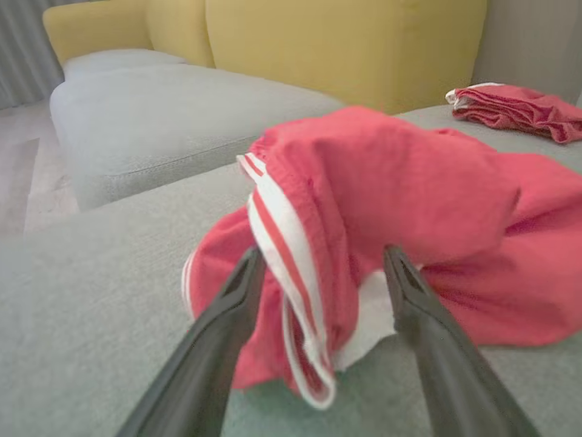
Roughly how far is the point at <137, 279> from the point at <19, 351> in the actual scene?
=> 6.2 cm.
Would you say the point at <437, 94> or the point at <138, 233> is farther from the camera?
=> The point at <437, 94>.
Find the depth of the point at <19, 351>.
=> 15.2 cm.
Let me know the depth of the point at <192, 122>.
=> 55.6 cm.
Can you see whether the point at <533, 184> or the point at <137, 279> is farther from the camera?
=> The point at <137, 279>.
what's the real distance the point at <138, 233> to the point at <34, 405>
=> 12.5 cm.
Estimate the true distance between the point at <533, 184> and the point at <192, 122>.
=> 53.2 cm.
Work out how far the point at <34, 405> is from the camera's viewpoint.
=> 12.8 cm.
